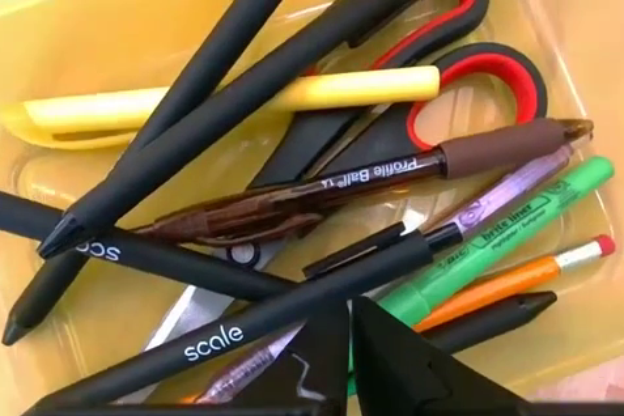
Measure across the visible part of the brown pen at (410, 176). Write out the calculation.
True size ~ 14.1 cm
Opposite edges: (163, 240), (590, 131)
Apparent size = sqrt((590 - 163)**2 + (240 - 131)**2) = 441 px
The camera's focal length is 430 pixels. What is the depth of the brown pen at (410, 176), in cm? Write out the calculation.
Depth = focal length * true size / apparent size = 430 * 14.1 / 441 = 13.7 cm
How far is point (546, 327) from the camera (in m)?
0.140
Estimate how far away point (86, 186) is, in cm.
14.4
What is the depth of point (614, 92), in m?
0.145
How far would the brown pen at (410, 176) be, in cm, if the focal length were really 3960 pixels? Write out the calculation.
Depth = focal length * true size / apparent size = 3960 * 14.1 / 441 = 126.6 cm
